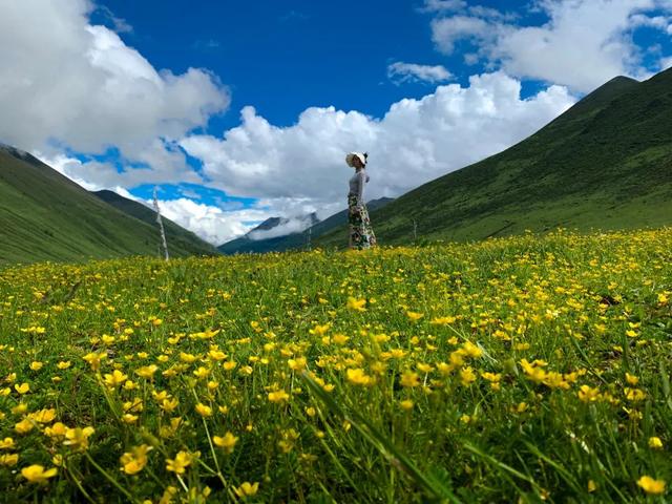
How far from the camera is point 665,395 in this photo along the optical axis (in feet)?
8.78

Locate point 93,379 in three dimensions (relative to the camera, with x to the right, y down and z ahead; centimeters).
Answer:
(-211, 111, 401)

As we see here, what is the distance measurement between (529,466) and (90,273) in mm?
11079

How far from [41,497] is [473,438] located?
94.7 inches

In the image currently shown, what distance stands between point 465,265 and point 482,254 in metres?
1.44

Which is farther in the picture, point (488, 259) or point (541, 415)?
point (488, 259)

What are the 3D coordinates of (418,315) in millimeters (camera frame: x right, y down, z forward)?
(602, 464, 3354)

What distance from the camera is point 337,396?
124 inches

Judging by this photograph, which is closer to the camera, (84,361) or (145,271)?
(84,361)

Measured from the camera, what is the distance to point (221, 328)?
606 cm

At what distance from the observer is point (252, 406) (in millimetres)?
3156

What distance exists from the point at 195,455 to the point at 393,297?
5.34 metres

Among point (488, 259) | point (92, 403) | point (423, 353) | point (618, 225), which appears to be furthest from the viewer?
point (618, 225)

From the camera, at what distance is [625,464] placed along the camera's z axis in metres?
2.29

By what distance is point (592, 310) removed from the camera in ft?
18.6

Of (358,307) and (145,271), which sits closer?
(358,307)

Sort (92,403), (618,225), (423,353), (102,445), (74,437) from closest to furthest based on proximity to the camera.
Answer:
(74,437), (102,445), (92,403), (423,353), (618,225)

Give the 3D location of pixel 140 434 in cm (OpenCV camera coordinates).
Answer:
(-101, 94, 238)

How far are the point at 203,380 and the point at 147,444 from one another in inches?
22.3

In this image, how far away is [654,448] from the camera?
7.32 feet

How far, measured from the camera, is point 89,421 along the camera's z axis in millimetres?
3570

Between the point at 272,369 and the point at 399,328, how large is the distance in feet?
7.24

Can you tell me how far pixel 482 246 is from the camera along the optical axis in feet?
42.5
